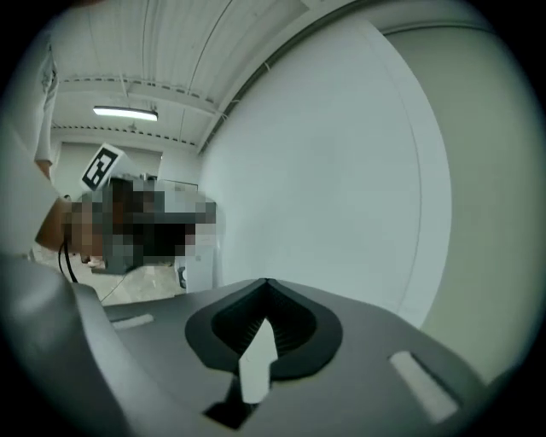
> depth check: the point at (194, 149) vs the point at (344, 131), which is farther
The point at (194, 149).
> distance from camera to the point at (304, 183)? Give it in inches.
21.9 in.
> Which has the larger depth value, the point at (363, 153) or the point at (233, 230)?
The point at (233, 230).
> For this photo, is the point at (255, 153) or the point at (360, 172) closer to the camera?
The point at (360, 172).
> What is the distance between the point at (255, 153) and the point at (344, 131), measured point to point? Give it in inches.
25.7 in.
> Measure the straight-line distance from the point at (304, 183) to the point at (363, 153). Give it in inches.
10.6 in.
> What's the 3D distance the point at (360, 172) to the point at (233, 230)? Give it in inches.
39.2 in.
